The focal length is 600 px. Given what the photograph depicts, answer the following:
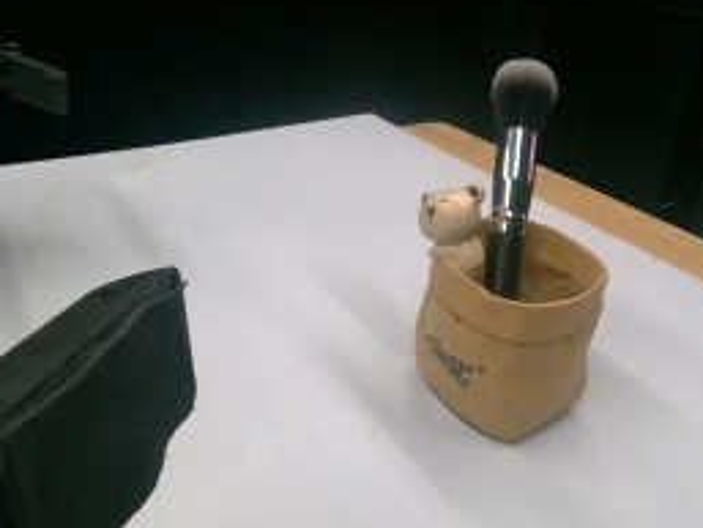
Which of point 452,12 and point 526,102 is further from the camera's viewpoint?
point 452,12

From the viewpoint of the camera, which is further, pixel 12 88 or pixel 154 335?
pixel 12 88

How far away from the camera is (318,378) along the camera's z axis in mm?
309

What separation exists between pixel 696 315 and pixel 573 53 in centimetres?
141.4

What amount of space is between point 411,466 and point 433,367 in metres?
0.046

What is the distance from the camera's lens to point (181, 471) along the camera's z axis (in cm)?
26.0

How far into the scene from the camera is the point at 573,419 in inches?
10.90

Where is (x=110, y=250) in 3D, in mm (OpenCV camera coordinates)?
(-160, -10, 422)

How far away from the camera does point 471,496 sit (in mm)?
243

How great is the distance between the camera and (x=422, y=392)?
0.975 feet

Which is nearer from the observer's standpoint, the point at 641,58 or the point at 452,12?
the point at 452,12

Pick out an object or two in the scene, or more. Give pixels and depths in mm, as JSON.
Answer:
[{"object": "small tan pouch-shaped holder", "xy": [510, 340], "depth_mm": 236}, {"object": "makeup brush", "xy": [518, 165], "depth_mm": 269}]

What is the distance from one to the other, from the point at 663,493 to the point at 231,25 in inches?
35.64

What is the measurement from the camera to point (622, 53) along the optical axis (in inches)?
57.24

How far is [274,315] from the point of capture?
14.03 inches

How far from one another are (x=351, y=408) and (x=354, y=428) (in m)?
0.012

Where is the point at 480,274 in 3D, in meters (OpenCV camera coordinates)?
(0.060, 0.005, 0.271)

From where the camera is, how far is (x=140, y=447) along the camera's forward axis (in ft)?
0.259
